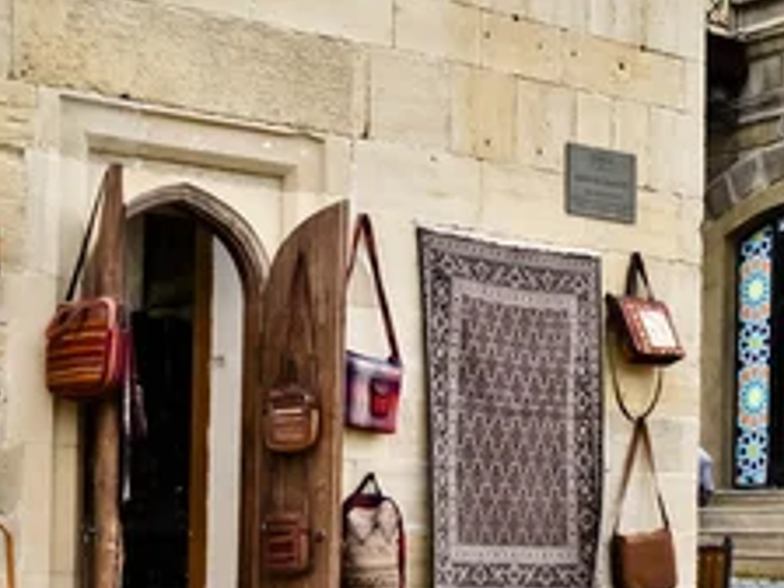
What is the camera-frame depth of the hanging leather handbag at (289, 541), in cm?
681.6
